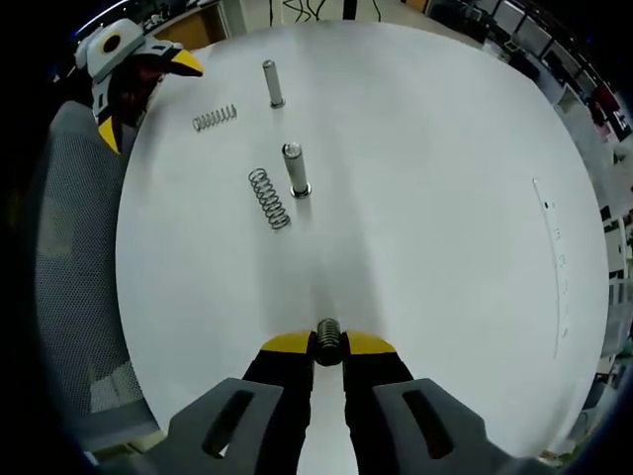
Prompt: Is the spot at (210, 361) farther from the camera than the spot at (440, 186)?
Response: no

Prompt: Is the spot at (387, 171) farther from the camera than the spot at (256, 349)?
Response: yes

Prompt: Is the spot at (423, 183) farther from the camera than the spot at (405, 347)?
Response: yes

Prompt: How far is the spot at (417, 283) to the spot at (405, 347) (mm)? Spell it out.
Response: fifty-four millimetres

Prompt: What is the depth value of the spot at (417, 283) (mm)? Spell it out.
Response: one hundred fifty-five millimetres

Prompt: What's the length of the vector from the spot at (256, 349) to the spot at (423, 183) (mm)? Spell it out.
Response: two hundred two millimetres

Prompt: Could you work out the distance between the spot at (387, 171) and the spot at (210, 361) (mm)? Spell it out.
Response: two hundred twenty-nine millimetres

